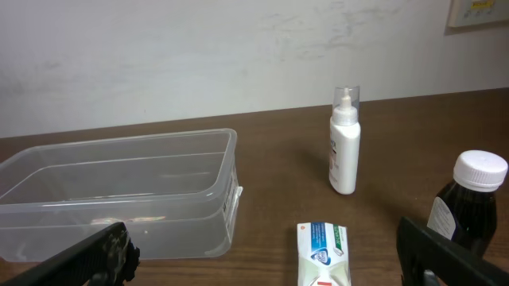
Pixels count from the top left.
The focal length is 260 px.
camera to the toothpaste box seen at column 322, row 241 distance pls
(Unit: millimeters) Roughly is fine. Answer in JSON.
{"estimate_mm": 247}
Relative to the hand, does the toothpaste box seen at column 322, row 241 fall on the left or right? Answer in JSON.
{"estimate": "right"}
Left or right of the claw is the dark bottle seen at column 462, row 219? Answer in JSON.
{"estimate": "right"}
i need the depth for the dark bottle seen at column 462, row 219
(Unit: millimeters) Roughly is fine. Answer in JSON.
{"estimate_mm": 212}
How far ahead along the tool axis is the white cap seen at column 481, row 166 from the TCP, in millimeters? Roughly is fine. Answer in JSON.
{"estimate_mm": 96}
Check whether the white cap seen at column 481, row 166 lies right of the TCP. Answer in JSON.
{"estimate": true}
